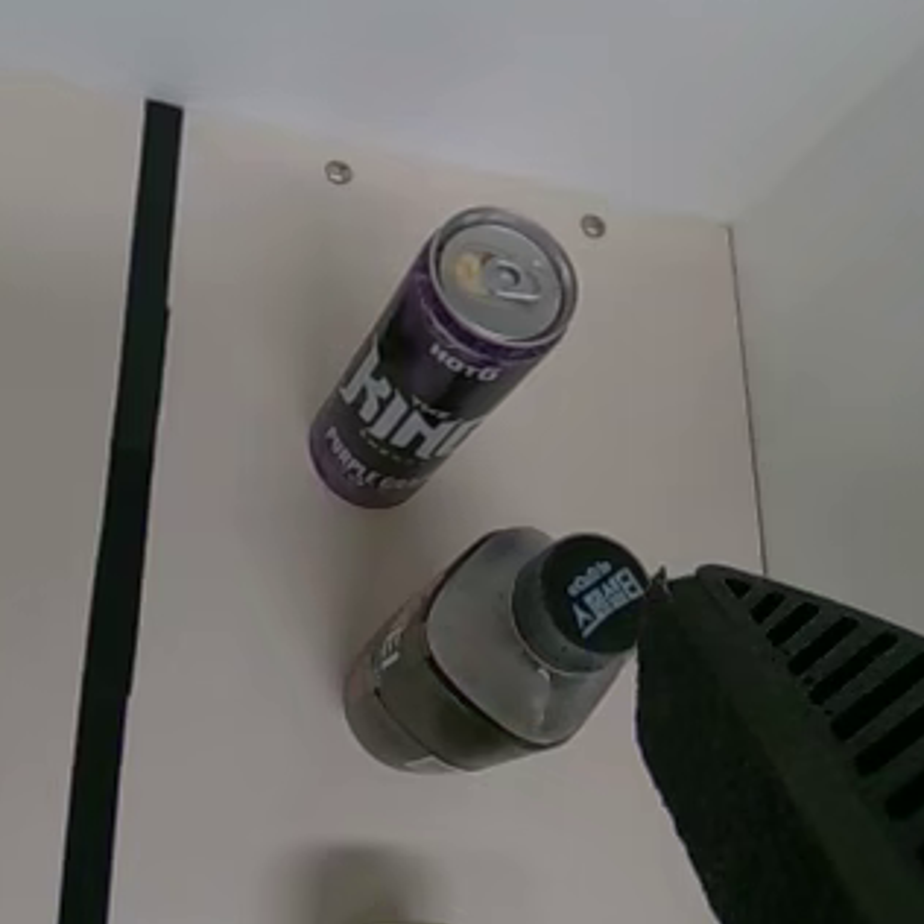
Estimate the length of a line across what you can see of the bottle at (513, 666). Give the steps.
Physical span ≈ 6.7 cm
Opposite edges: (434, 582), (576, 733)
Apparent span = sqrt((576 - 434)^2 + (733 - 582)^2) = 207 px
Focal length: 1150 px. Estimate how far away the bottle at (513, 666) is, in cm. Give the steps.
Depth = focal length * physical span / apparent span = 1150 * 6.7 / 207 = 37.2 cm
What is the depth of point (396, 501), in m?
0.51
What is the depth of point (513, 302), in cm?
39.0
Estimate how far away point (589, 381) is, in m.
0.58
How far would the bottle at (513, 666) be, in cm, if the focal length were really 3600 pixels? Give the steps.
Depth = focal length * physical span / apparent span = 3600 * 6.7 / 207 = 116.5 cm
